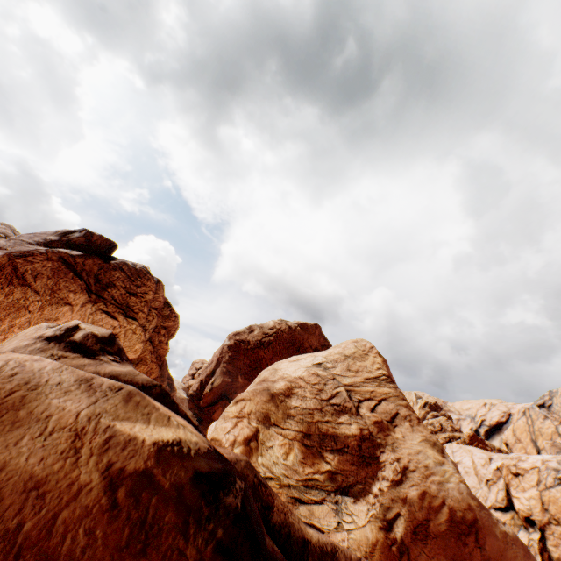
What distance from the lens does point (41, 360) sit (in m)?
3.78

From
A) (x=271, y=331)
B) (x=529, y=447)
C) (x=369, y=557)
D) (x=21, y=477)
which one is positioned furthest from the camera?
(x=529, y=447)

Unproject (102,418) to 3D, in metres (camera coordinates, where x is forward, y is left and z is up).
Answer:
(3.19, 2.03, -1.57)

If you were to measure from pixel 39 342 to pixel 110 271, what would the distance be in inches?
941

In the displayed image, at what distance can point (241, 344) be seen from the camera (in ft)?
173

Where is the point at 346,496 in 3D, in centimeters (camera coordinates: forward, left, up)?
(2291, -540, -1764)

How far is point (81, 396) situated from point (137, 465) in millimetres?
1182

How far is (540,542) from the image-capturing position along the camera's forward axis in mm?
32094

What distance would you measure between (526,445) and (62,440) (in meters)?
105

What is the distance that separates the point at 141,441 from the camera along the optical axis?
3.08 metres

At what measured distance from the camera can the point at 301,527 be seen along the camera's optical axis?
617cm

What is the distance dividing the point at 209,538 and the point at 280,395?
28.3 meters

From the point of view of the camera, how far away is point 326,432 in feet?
84.8

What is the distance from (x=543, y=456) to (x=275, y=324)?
44010 mm

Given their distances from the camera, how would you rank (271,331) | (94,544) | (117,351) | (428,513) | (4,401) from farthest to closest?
(271,331) → (428,513) → (117,351) → (4,401) → (94,544)

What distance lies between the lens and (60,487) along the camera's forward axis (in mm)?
2523

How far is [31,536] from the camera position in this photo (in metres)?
2.23

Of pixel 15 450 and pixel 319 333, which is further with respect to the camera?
pixel 319 333

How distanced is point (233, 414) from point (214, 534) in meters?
29.0

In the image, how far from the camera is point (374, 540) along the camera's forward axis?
19.9 m

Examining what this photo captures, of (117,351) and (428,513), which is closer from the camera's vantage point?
(117,351)

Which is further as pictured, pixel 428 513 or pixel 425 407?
pixel 425 407

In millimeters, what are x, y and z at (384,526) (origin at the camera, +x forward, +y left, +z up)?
(20891, -7736, -18312)
